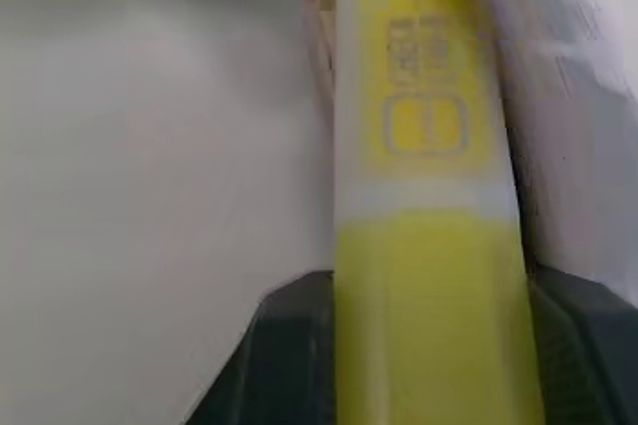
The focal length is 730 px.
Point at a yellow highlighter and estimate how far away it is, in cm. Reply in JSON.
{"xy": [440, 407], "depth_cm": 8.0}
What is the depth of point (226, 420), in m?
0.066
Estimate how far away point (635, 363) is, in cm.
6.9
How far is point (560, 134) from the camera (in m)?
0.098
